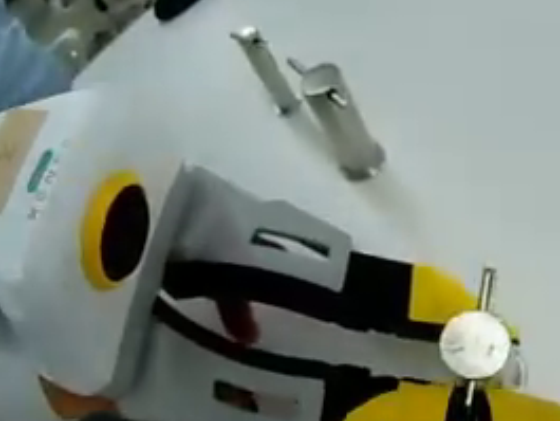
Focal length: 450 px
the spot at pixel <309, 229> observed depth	6 inches
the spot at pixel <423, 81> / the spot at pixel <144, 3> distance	117 inches
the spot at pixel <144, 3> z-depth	107 inches
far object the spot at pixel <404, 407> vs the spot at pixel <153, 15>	the spot at pixel <153, 15>
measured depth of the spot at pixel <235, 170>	11 inches
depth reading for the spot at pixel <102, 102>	4 inches
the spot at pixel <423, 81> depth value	10 inches
